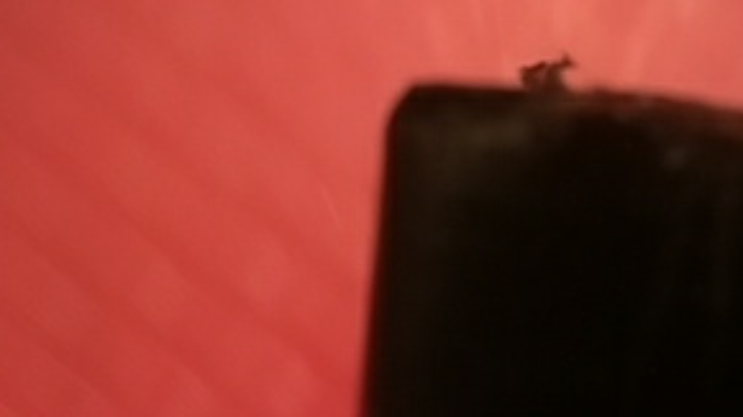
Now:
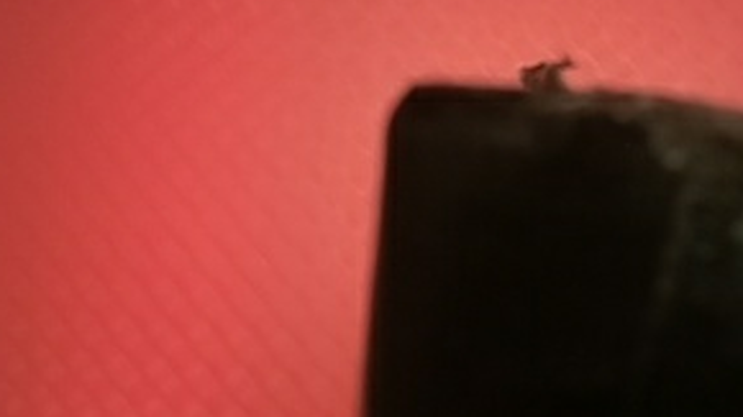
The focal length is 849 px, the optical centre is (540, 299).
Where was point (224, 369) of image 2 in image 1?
out of view
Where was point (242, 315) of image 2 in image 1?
out of view
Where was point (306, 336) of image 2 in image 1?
out of view
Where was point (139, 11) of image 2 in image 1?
out of view
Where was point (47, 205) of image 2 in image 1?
out of view
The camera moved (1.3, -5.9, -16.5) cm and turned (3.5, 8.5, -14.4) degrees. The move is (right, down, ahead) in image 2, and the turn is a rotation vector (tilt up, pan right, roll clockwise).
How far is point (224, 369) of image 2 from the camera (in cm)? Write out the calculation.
In image 1: out of view, so can't triangulate
Depth by eye ≈ 24.3 cm
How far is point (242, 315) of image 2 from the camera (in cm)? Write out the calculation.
In image 1: out of view, so can't triangulate
Depth by eye ≈ 24.2 cm
